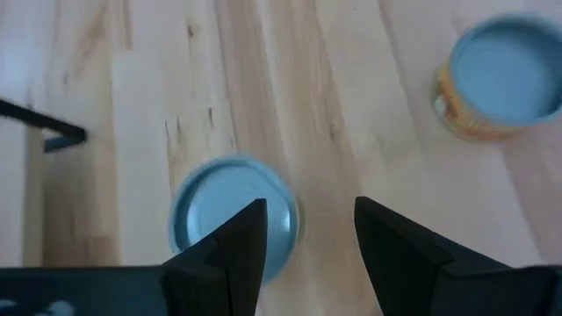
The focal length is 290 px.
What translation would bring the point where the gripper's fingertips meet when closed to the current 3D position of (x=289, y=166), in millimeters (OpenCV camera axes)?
(-6, -15, 90)

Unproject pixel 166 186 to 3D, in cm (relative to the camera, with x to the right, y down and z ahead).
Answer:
(-8.8, 1.9, 21.3)

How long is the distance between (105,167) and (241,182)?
0.402 feet

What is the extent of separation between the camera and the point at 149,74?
9.37 inches

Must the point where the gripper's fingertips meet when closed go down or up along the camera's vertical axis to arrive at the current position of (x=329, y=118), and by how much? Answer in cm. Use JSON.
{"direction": "up", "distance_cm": 4.9}

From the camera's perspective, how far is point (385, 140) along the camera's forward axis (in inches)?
7.53

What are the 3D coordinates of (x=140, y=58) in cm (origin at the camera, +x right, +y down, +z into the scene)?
(-12.3, -8.8, 24.3)

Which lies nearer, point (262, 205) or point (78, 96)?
point (262, 205)

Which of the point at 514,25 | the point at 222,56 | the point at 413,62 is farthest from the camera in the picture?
the point at 222,56

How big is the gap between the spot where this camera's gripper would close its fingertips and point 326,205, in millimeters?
82

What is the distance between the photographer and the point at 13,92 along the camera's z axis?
261 millimetres

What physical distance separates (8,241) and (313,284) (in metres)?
0.187

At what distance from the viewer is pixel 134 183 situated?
0.714ft

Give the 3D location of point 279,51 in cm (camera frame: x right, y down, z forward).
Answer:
(-0.3, -8.5, 22.0)

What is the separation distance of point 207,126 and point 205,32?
85 mm

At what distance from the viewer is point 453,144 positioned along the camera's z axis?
18.3cm

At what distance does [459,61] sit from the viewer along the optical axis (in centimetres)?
16.0

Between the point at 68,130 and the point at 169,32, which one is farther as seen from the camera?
the point at 169,32

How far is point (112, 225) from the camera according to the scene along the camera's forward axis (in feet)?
0.700

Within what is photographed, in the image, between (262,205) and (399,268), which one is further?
(262,205)

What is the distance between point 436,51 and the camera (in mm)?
198

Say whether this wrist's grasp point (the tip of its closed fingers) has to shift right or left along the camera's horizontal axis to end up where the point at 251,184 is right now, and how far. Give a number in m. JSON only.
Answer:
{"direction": "left", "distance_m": 0.031}

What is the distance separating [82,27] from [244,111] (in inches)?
7.38

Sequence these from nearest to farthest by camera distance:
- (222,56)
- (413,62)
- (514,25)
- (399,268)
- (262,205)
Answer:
(399,268) → (262,205) → (514,25) → (413,62) → (222,56)

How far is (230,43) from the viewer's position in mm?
230

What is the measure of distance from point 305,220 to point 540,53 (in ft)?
0.546

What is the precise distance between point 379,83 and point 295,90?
60 millimetres
